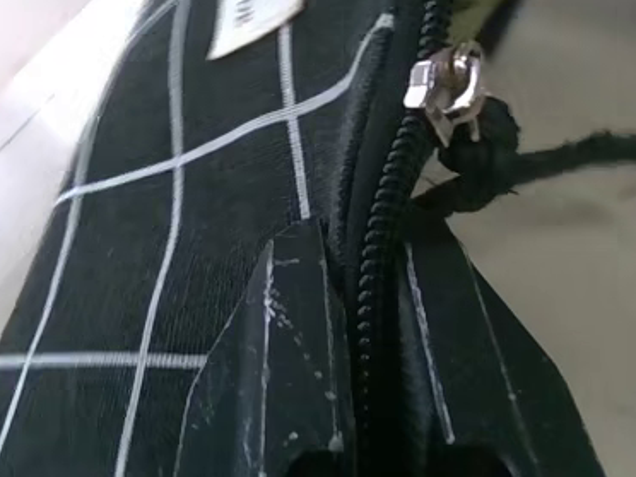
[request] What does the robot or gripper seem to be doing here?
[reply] Opening or closing a zipper
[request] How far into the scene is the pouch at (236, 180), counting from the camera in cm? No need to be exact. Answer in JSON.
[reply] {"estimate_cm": 12}
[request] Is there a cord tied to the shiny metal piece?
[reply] Yes
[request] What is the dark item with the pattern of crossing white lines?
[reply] It looks like a fabric pouch or bag.
